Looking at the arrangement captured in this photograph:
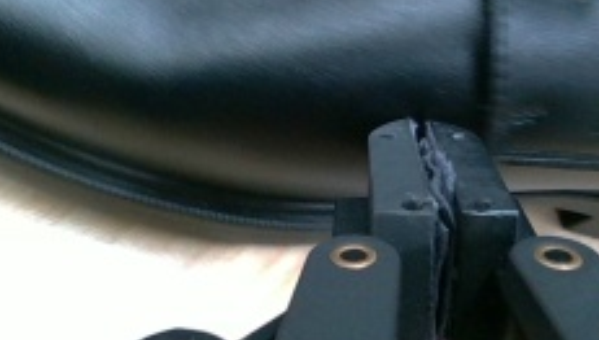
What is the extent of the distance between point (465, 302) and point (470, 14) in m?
0.056

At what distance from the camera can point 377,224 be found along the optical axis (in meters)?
0.078

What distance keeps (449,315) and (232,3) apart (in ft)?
0.217

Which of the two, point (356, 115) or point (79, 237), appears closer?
point (356, 115)

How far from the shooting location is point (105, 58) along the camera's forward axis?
10.3 centimetres

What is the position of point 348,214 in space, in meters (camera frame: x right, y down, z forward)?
(0.008, 0.007, 0.092)

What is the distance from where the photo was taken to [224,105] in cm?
11.5

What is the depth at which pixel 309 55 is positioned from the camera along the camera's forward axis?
0.341ft

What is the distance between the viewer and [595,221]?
16.4 cm

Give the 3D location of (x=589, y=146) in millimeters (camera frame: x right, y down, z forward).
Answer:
(63, -5, 116)

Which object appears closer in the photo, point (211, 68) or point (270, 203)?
point (211, 68)

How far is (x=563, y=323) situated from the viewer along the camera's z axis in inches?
2.28

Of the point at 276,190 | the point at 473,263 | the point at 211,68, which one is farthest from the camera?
the point at 276,190

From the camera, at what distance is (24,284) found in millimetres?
128

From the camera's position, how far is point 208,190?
0.427ft

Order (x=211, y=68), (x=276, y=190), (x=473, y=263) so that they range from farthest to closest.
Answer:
(x=276, y=190) → (x=211, y=68) → (x=473, y=263)

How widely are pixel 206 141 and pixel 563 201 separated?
10.3 cm

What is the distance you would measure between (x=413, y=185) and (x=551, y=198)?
87 millimetres

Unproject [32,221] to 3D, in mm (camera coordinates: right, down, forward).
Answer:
(-59, 12, 133)

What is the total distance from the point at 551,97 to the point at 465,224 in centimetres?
4.6

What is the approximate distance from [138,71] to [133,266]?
0.169ft

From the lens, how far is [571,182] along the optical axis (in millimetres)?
131

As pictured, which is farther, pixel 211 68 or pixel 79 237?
pixel 79 237
